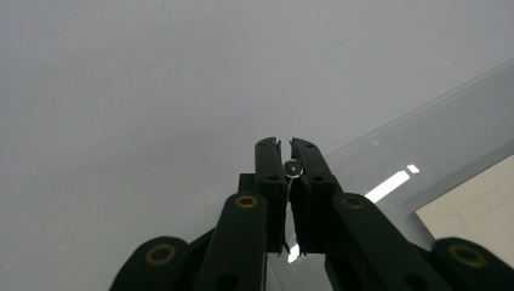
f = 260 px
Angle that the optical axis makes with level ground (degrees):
69
